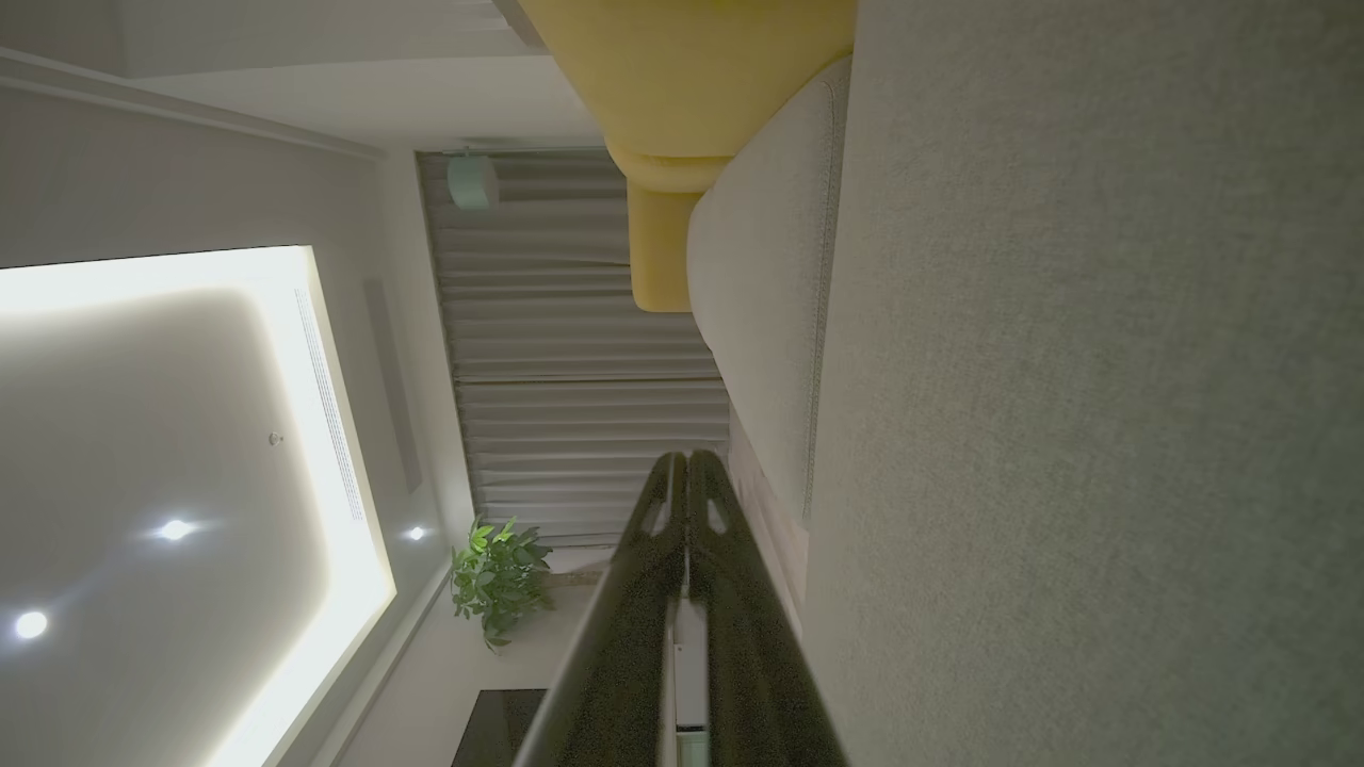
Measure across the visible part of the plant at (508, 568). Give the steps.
Actual span ≈ 68.0 cm
Edges: (456, 609), (539, 545)
Span in the image = √((539 - 456)² + (609 - 545)²) = 105 px
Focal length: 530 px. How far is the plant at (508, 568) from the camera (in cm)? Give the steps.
Depth = focal length · actual span / span in the image = 530 · 68.0 / 105 = 343.2 cm
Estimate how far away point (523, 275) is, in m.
3.612
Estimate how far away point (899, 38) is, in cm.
26.1
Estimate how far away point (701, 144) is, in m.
1.200
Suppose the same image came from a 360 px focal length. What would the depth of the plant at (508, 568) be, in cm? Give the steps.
Depth = focal length · actual span / span in the image = 360 · 68.0 / 105 = 233.1 cm
